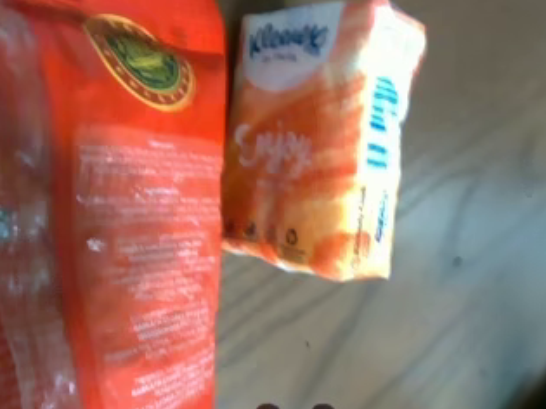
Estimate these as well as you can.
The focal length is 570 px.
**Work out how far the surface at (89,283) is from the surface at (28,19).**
2.0 in

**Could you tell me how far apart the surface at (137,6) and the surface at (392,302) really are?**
6.9 in

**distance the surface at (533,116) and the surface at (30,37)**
12.3 in

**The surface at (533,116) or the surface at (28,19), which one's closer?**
the surface at (28,19)

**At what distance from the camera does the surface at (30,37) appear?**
4.1 in

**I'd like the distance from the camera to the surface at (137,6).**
5.4 in

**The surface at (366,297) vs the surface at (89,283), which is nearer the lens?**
the surface at (89,283)

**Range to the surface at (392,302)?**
10.1 in

